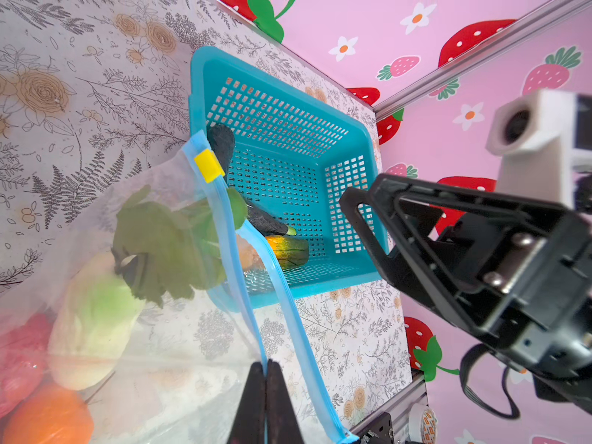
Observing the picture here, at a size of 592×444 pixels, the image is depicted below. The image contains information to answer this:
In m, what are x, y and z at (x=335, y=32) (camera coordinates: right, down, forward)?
(0.080, -0.379, 0.565)

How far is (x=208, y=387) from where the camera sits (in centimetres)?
27.4

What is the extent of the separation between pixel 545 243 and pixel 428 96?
765 mm

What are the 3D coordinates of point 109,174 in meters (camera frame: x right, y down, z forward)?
(-0.213, -0.051, 0.261)

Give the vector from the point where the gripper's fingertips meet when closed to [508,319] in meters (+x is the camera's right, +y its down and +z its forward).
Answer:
(0.117, -0.009, 0.045)

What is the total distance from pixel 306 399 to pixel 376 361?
0.229m

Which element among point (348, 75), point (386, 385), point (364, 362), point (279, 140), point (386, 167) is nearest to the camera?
point (279, 140)

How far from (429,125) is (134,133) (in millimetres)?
745

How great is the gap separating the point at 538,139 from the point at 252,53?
44.7 cm

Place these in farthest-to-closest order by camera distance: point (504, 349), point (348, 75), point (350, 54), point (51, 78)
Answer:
point (348, 75)
point (350, 54)
point (51, 78)
point (504, 349)

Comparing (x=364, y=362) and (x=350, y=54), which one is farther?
(x=350, y=54)

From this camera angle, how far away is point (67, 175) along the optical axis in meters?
0.233

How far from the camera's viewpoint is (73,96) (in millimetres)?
250

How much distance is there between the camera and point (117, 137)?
0.899ft

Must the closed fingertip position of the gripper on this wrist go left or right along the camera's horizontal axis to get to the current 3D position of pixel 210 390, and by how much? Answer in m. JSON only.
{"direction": "left", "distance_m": 0.089}

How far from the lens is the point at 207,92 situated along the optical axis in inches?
11.72

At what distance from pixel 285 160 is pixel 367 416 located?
508 mm

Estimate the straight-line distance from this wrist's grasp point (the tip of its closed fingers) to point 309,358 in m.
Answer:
0.044

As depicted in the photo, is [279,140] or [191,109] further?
[279,140]

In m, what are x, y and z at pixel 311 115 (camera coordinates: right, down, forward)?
(0.021, -0.155, 0.403)

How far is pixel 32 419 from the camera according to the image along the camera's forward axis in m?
0.147

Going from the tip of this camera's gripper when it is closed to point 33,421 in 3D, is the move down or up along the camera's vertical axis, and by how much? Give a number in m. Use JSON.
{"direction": "down", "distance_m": 0.077}

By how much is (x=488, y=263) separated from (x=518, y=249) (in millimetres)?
13

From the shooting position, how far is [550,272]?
0.126 metres

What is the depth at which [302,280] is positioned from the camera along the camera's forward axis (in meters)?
0.322

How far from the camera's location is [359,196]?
0.660 ft

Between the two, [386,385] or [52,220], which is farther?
[386,385]
